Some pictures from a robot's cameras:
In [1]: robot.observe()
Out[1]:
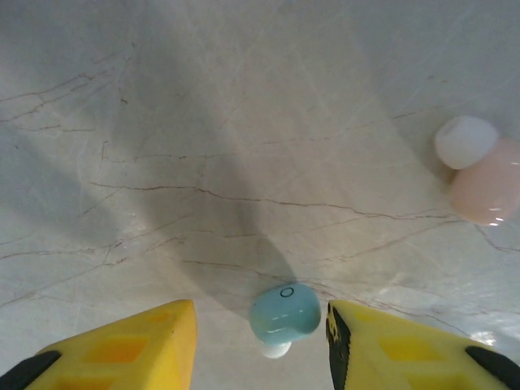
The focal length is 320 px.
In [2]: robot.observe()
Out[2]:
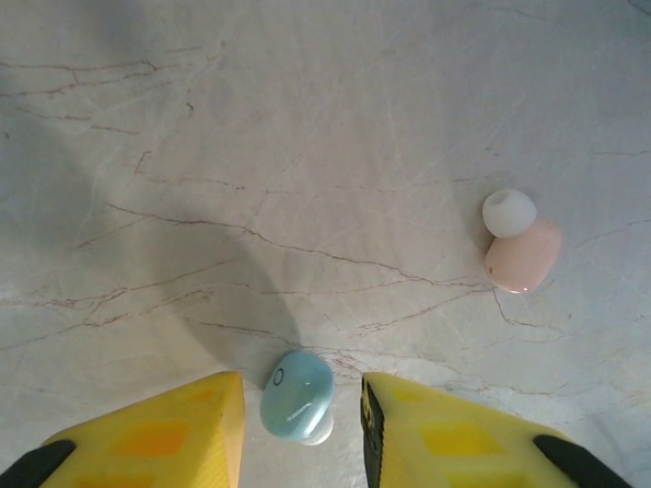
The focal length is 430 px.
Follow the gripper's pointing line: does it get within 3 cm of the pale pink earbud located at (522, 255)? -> no
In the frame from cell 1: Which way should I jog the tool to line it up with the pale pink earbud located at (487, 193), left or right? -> right
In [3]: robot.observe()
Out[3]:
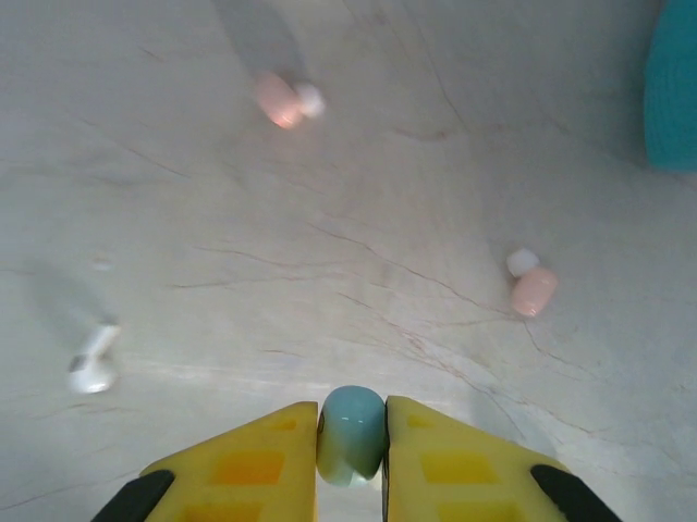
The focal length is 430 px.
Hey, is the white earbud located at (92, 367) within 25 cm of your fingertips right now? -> yes
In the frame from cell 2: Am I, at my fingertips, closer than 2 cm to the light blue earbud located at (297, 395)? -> yes
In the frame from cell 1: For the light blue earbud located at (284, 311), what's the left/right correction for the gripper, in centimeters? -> right 0.7
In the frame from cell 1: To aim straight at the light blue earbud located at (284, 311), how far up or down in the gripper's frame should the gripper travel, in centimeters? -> up 0.2
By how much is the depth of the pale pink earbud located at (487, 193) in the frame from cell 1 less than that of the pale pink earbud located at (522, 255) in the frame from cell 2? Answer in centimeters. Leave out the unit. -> 3.3
